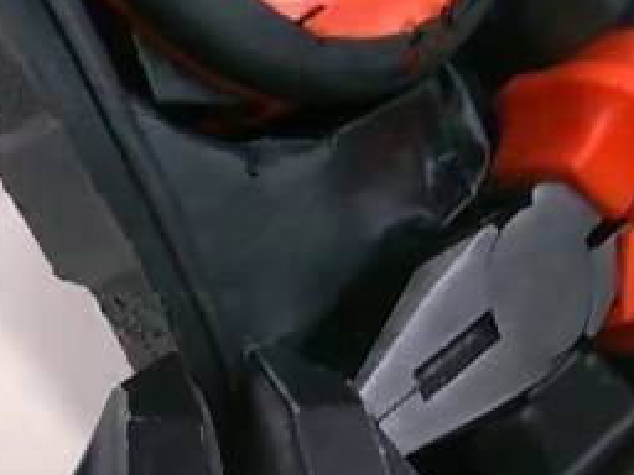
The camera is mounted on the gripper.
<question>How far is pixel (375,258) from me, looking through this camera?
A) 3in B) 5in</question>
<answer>B)</answer>
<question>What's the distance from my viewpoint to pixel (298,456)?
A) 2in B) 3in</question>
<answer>B)</answer>
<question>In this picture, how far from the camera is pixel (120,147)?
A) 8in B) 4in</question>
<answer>B)</answer>
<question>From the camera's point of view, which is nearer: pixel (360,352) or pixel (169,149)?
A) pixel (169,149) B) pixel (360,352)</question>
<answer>A)</answer>
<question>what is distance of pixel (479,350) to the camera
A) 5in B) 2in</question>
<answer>A)</answer>
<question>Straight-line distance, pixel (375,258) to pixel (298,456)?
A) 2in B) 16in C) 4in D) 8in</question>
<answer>A)</answer>
